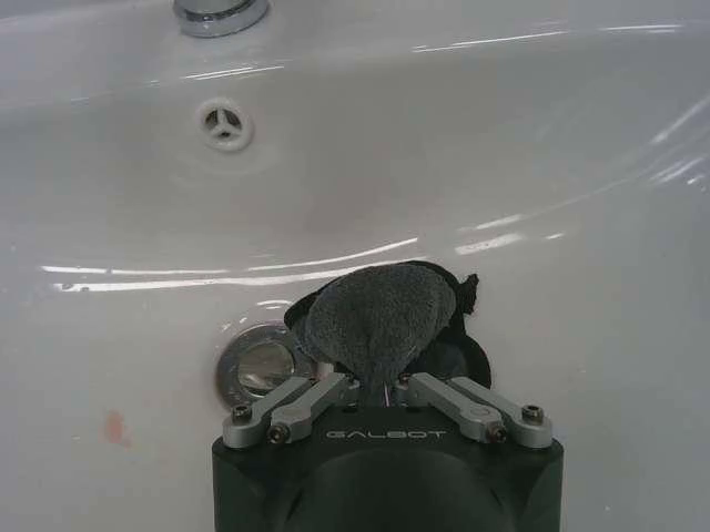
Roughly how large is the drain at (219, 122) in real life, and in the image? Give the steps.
True size ~ 2.8 cm
Edges: (202, 105), (244, 147)
Size in pixels = sqrt((244 - 202)**2 + (147 - 105)**2) = 59 px
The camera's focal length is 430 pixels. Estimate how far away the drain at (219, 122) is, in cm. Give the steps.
Depth = focal length * true size / size in pixels = 430 * 2.8 / 59 = 20.4 cm
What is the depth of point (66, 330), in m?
0.276
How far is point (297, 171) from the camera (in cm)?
23.8
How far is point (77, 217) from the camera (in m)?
0.262
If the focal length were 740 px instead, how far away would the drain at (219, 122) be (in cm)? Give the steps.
Depth = focal length * true size / size in pixels = 740 * 2.8 / 59 = 35.1 cm
